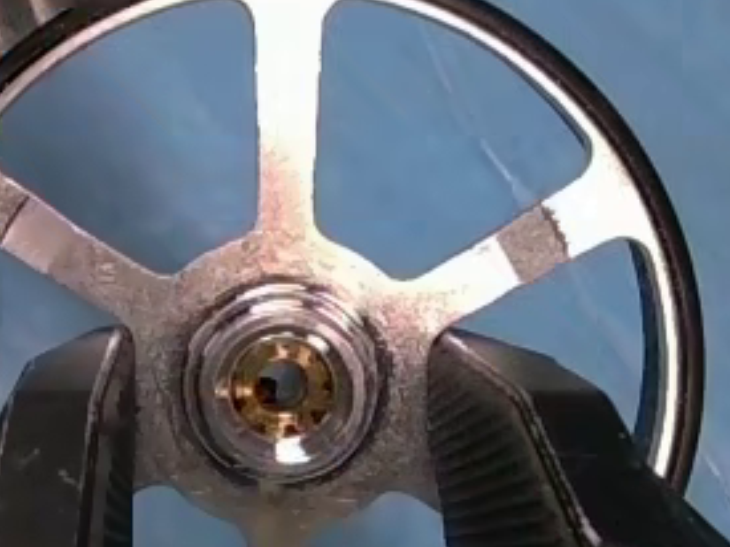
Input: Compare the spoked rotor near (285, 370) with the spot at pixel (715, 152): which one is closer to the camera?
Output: the spoked rotor near (285, 370)
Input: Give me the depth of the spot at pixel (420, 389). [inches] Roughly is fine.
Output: 4 in
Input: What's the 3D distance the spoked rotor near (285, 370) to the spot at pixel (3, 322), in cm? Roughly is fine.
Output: 10 cm
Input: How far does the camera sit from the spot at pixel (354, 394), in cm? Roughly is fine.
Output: 10 cm
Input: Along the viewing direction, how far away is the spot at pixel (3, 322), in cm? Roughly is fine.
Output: 18 cm
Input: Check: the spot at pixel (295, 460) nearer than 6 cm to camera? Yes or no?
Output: no
